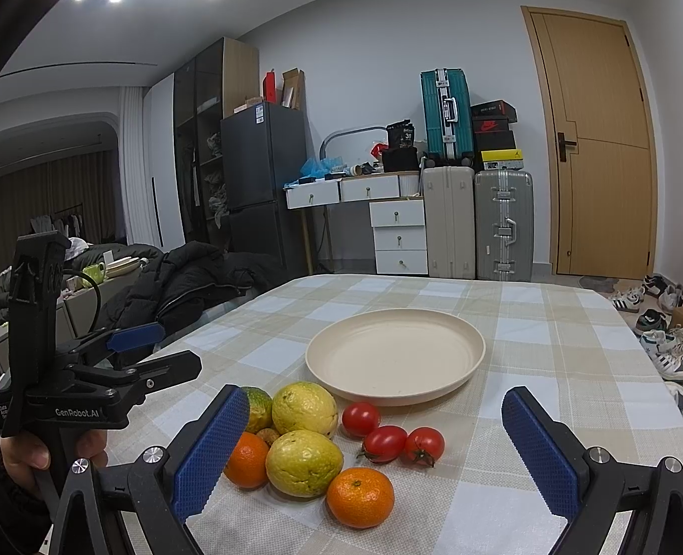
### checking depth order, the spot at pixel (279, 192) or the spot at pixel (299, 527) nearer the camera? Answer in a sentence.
I'd say the spot at pixel (299, 527).

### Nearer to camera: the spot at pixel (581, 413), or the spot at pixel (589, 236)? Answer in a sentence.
The spot at pixel (581, 413) is closest.

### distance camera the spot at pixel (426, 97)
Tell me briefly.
1.78m or so.

